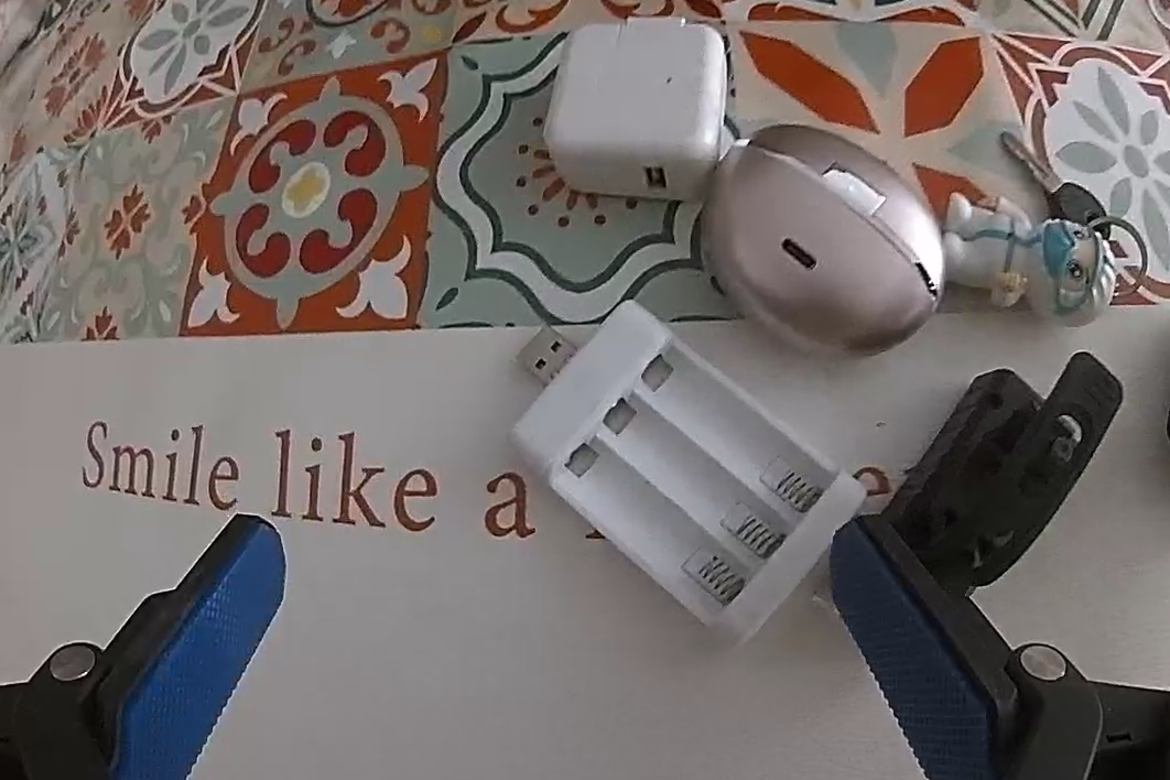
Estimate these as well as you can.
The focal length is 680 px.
> Does the white charger at column 634, row 121 stretch wider than 20 mm?
Yes.
> How far away from the viewer does the white charger at column 634, row 121 sit? (in millimeters) A rough figure will do. Reply in plain English.
I'd estimate 160 mm.
